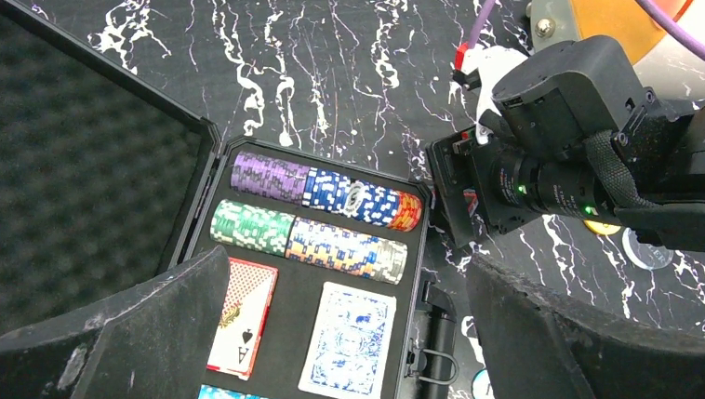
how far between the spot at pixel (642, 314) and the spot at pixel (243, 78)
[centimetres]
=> Around 53.0 cm.
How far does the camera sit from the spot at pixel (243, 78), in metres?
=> Around 0.478 m.
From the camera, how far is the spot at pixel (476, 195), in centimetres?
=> Around 35.3 cm.
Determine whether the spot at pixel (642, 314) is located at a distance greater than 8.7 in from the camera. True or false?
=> True.
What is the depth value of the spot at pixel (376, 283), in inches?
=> Around 14.2 in.
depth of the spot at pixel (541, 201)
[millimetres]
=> Around 299 mm.
